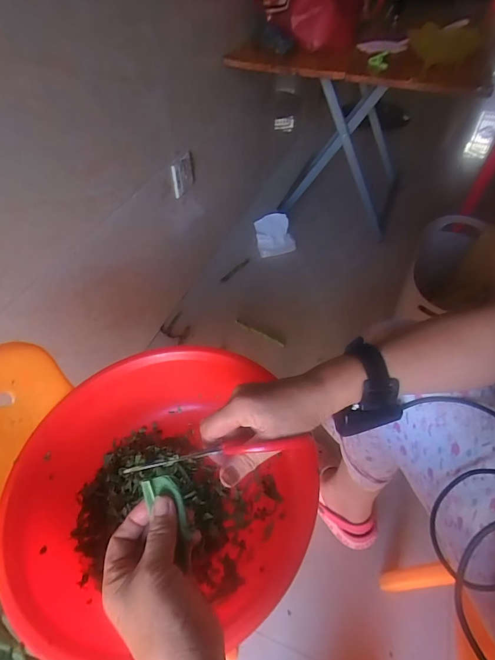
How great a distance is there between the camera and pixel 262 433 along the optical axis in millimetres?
344

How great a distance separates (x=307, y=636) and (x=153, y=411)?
0.491 metres

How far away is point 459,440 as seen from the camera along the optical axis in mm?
414

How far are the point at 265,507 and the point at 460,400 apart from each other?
0.287 m

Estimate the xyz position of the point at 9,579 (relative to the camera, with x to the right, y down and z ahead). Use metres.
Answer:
(-0.245, 0.255, 0.388)

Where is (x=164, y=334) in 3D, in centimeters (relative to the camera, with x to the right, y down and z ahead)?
(-25.6, 1.4, 116.3)

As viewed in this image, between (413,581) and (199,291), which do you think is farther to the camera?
(199,291)

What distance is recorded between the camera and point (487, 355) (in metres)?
0.375

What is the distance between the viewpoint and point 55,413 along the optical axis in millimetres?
535

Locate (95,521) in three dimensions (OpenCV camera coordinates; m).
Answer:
(-0.214, 0.269, 0.531)

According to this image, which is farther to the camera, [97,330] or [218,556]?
[97,330]

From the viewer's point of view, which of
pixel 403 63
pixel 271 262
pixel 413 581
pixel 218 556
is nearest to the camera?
pixel 218 556

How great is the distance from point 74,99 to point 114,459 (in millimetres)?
696

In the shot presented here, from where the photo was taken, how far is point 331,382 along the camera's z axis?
0.361 m

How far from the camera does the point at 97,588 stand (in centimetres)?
47.6

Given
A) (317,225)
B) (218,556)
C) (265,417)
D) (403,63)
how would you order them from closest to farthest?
(265,417), (218,556), (403,63), (317,225)

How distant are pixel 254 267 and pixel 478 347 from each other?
1292 millimetres

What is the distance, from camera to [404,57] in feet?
4.213

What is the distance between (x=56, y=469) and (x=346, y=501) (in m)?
0.492

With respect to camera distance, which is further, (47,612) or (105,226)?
(105,226)

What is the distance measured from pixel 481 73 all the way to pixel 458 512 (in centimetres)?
138.8

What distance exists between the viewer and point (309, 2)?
1420mm

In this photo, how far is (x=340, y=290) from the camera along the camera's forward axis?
1863 millimetres
